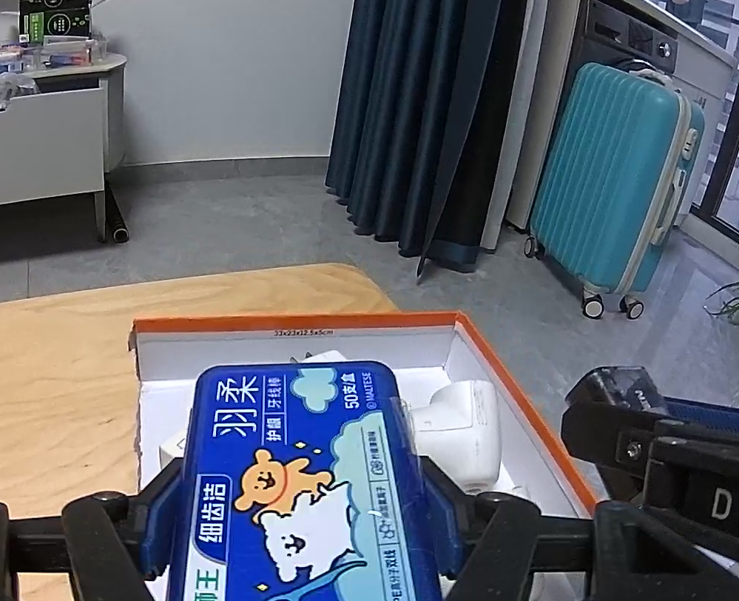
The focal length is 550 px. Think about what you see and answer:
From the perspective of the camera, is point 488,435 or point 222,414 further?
point 488,435

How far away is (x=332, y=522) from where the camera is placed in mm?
115

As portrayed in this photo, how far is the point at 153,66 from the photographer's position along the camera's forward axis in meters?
1.42

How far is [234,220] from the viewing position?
1473mm

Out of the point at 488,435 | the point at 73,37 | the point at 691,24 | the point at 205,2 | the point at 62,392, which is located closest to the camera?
the point at 488,435

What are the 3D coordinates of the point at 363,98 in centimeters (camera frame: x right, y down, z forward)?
(-0.6, -58.4, 152.5)

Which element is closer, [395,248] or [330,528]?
[330,528]

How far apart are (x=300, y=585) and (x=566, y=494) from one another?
0.23 meters

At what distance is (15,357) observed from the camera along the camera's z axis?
0.34 meters

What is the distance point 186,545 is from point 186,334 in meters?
0.24

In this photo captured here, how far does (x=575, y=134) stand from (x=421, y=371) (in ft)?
4.10

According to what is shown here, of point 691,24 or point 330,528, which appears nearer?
point 330,528

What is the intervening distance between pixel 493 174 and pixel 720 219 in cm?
173.1

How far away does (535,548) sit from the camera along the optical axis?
90 millimetres

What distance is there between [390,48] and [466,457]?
1.26m

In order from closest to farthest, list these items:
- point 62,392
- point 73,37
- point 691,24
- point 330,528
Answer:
point 330,528 → point 62,392 → point 73,37 → point 691,24

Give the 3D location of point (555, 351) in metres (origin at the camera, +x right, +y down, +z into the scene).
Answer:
(0.433, 0.110, 1.225)

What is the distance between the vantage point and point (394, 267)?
4.639 feet

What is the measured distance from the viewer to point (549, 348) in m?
1.23

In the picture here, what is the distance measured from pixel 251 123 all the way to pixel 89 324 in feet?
4.65

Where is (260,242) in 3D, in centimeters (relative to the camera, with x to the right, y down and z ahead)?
(-27.8, -15.1, 139.4)

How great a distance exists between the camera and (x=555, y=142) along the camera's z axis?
1.51 meters

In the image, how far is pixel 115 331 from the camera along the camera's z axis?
0.39m
